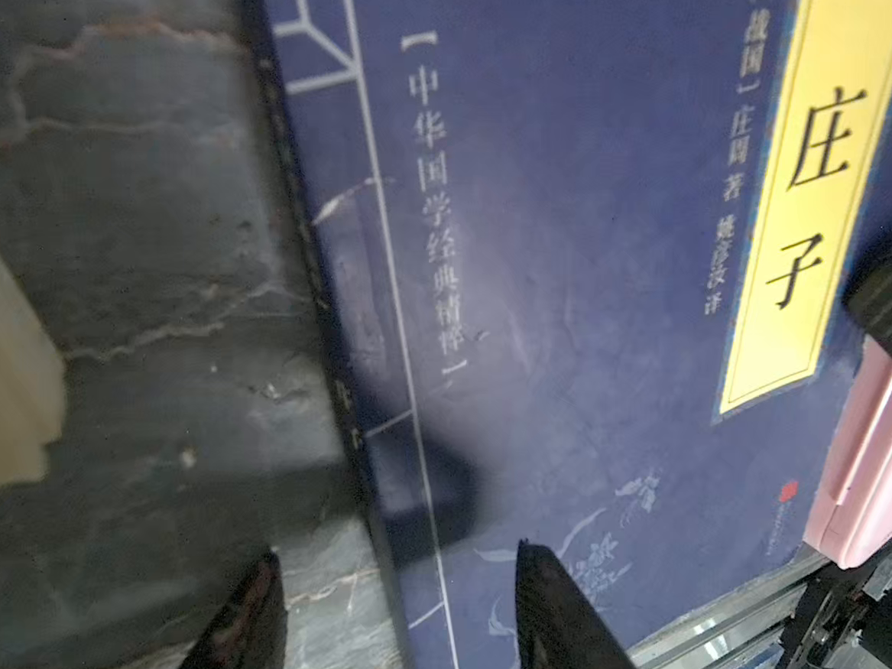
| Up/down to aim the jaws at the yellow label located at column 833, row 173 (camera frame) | up |
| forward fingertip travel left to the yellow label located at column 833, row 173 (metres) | 0.042 |
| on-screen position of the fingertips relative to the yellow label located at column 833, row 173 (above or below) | below |
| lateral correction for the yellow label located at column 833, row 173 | right |
